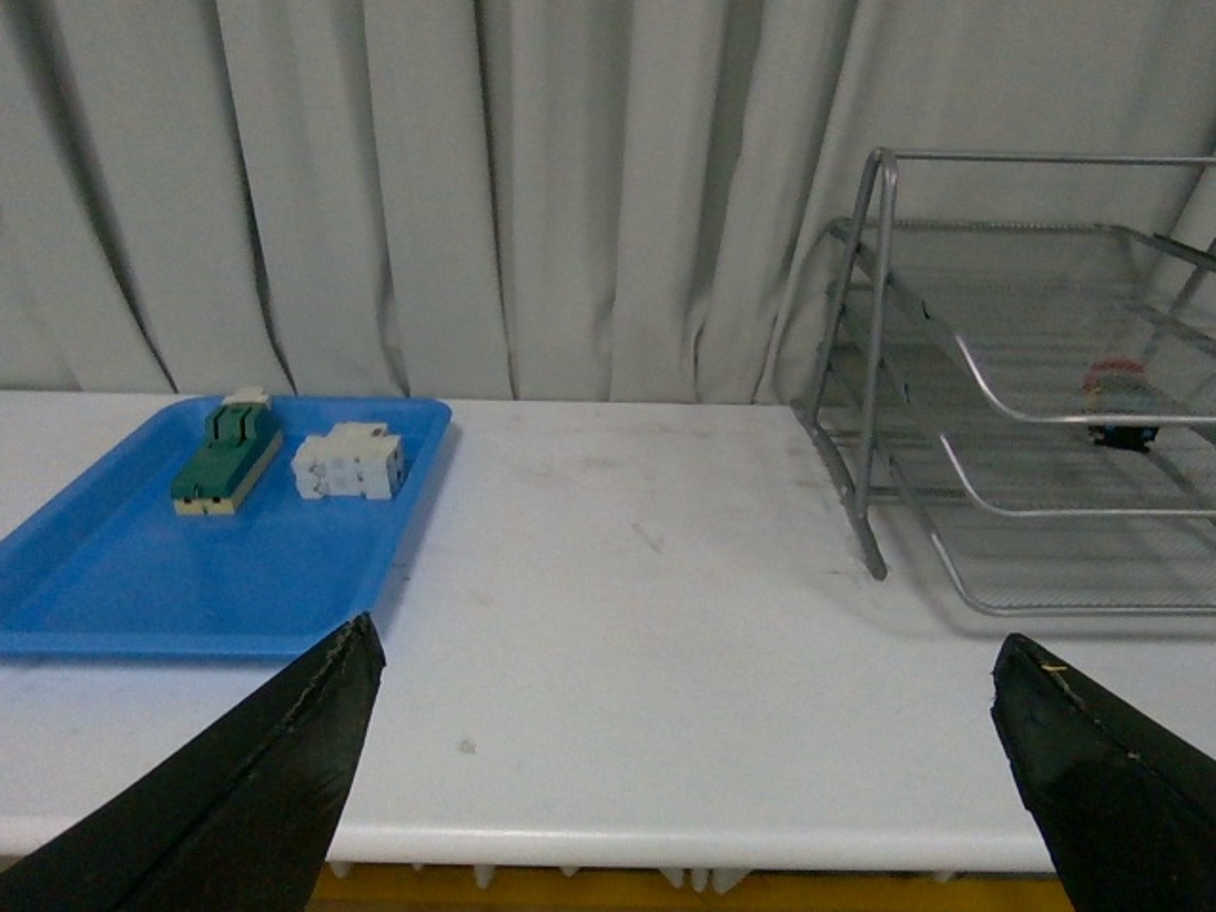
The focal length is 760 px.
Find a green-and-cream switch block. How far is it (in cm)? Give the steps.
Location: (228, 458)
Edge pixels: (201, 445), (259, 478)
Span in the image = sqrt((259 - 201)^2 + (478 - 445)^2) = 67 px
Physical span: about 5.3 cm
Distance = focal length * physical span / span in the image = 760 * 5.3 / 67 = 60.1 cm
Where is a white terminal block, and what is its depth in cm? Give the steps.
Location: (348, 462)
Edge pixels: (293, 461), (403, 461)
Span in the image = 403 - 293 = 110 px
Physical span: about 8.4 cm
Distance = focal length * physical span / span in the image = 760 * 8.4 / 110 = 58.0 cm
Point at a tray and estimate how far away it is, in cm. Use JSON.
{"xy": [116, 572], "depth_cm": 52.5}
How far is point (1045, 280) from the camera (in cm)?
67.4
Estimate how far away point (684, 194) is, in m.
0.626
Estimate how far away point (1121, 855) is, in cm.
7.7
